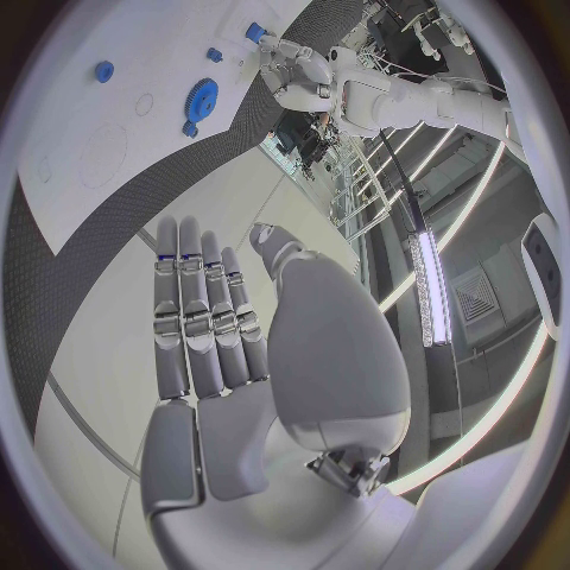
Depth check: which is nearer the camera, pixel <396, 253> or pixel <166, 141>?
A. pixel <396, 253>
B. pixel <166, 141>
B

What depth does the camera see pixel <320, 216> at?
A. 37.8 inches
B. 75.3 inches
A

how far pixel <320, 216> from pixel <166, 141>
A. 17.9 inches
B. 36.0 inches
B

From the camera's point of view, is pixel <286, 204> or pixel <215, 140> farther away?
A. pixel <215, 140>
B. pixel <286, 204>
B

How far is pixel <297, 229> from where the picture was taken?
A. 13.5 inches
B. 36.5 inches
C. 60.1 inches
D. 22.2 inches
B

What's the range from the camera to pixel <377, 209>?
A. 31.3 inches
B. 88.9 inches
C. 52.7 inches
B

